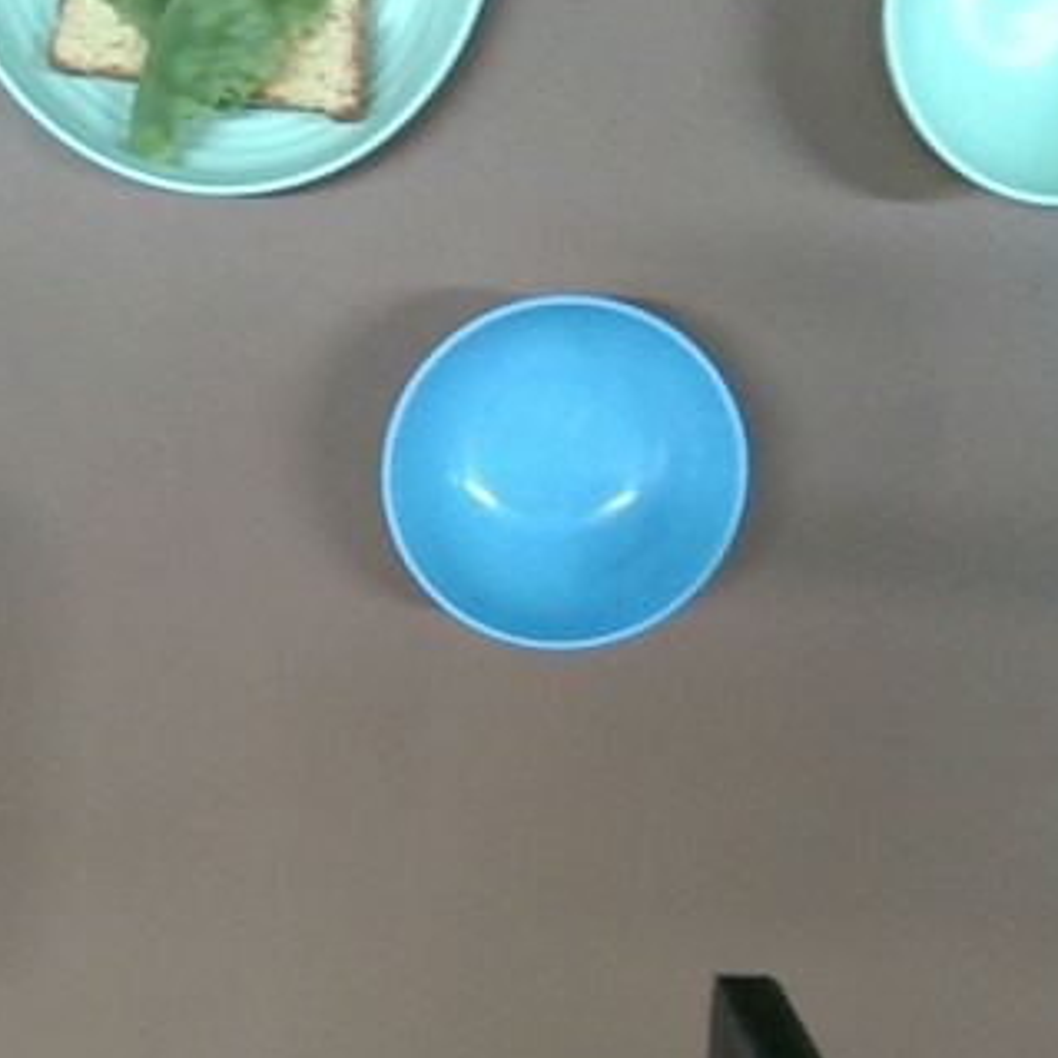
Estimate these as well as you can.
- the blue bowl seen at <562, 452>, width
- 13.5 cm
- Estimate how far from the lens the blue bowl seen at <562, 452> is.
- 52.3 cm
